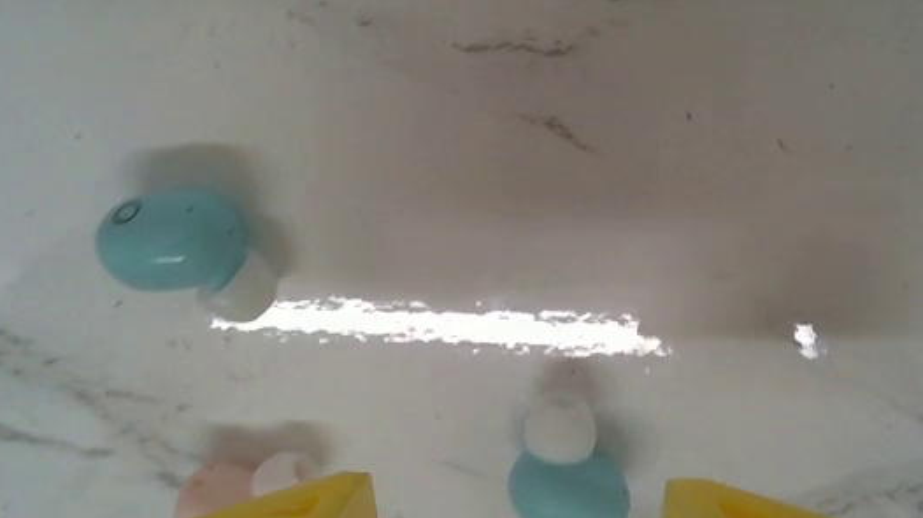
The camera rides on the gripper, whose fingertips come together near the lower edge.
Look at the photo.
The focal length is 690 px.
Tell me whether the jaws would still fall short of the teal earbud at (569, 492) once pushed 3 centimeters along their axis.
no
